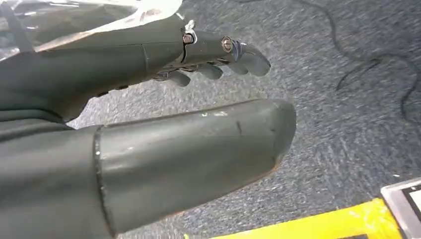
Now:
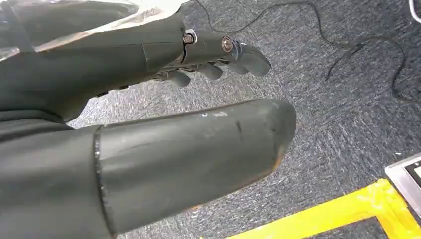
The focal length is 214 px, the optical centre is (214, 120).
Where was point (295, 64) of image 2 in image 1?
[303, 71]
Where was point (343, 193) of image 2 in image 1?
[337, 208]
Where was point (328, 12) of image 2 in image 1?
[344, 23]
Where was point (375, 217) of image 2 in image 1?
[365, 235]
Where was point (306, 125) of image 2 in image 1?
[307, 134]
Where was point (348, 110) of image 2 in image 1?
[352, 126]
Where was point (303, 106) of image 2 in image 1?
[306, 115]
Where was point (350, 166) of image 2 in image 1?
[347, 181]
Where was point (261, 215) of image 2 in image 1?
[250, 220]
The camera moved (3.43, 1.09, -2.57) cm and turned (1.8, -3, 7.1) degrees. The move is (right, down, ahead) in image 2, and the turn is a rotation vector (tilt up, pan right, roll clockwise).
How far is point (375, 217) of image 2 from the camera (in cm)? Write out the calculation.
Same point in image 1: (365, 235)
Lens distortion: small
Without the rotation = (365, 235) rotated by (-1.8, 3, -7.1) degrees = (400, 227)
Shift in x = 400 − 375 = 25 px
Pixels from centre = 400 − 214 = 186 px
Depth = (focal length × move right − pixels from centre × move ahead) ÷ shift = (214 × 3.43 − 186 × (-2.57)) ÷ 25 = (734.02 − (-478.02)) ÷ 25 = 1212.04 ÷ 25 = 48.5 cm
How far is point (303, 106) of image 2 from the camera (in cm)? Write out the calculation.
Same point in image 1: (306, 115)
Lens distortion: small
Without the rotation = (306, 115) rotated by (-1.8, 3, -7.1) degrees = (319, 109)
Shift in x = 319 − 303 = 16 px
Pixels from centre = 319 − 214 = 105 px
Depth = (focal length × move right − pixels from centre × move ahead) ÷ shift = (214 × 3.43 − 105 × (-2.57)) ÷ 16 = (734.02 − (-269.85)) ÷ 16 = 1003.87 ÷ 16 = 62.7 cm
